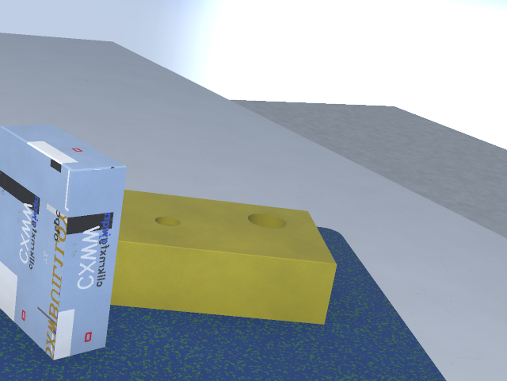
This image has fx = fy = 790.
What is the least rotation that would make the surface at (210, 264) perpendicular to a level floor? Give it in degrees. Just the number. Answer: 0
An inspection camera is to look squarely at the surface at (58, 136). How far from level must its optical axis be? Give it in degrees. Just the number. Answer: 90
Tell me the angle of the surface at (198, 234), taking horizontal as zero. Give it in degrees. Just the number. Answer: 0
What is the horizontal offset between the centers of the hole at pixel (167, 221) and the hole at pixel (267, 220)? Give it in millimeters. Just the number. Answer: 79
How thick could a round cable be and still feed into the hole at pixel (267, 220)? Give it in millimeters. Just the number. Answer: 30
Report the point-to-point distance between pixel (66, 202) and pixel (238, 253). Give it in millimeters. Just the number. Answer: 140
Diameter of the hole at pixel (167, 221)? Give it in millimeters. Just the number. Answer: 18
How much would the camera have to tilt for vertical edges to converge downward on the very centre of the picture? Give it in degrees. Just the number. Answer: 73
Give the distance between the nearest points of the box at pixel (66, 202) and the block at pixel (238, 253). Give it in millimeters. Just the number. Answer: 9
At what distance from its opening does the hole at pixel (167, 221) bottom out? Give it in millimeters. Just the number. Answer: 5
